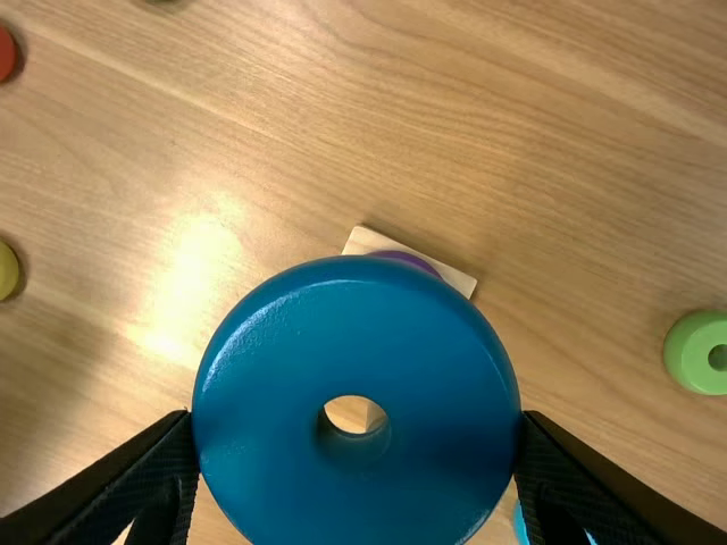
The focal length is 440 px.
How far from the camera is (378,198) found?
0.287 m

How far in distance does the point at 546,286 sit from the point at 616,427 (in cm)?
11.1

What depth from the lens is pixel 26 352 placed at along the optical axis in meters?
0.314

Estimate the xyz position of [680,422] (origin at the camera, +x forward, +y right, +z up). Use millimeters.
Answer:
(298, 222, -102)

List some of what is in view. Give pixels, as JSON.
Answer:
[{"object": "rounded light green ring", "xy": [684, 353]}]

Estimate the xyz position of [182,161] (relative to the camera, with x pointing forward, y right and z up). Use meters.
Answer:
(0.291, -0.115, 0.075)

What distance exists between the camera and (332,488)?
8.6 cm

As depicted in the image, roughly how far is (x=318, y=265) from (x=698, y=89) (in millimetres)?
305

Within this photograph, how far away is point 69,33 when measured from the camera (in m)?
0.283

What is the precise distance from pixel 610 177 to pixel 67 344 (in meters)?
0.386

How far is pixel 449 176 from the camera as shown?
0.283 metres

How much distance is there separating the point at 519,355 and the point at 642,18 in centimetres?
22.2

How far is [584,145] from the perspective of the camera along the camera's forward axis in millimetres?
276

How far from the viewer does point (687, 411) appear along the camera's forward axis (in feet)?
0.972

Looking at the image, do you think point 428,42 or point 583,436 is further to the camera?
point 583,436

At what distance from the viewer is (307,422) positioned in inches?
3.34

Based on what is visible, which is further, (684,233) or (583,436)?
(583,436)

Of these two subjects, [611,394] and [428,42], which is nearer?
[428,42]
